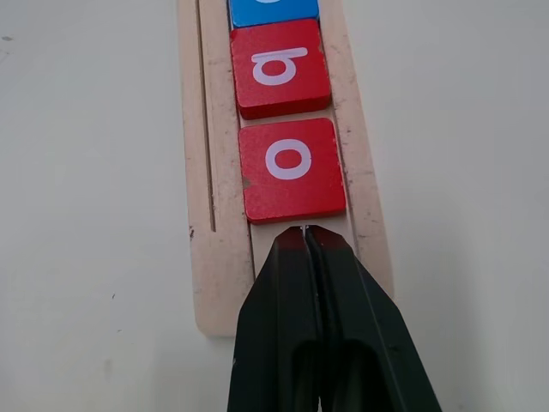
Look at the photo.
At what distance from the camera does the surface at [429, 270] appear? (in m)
Estimated at 0.119m.
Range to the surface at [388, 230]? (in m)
Close to 0.124m.
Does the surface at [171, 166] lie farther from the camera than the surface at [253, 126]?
Yes
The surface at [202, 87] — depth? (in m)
Around 0.118m.
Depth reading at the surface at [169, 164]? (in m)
Its depth is about 0.135m.
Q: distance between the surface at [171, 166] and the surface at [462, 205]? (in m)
It's about 0.112m.
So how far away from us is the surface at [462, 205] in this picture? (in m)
The surface at [462, 205] sits about 0.123m away.
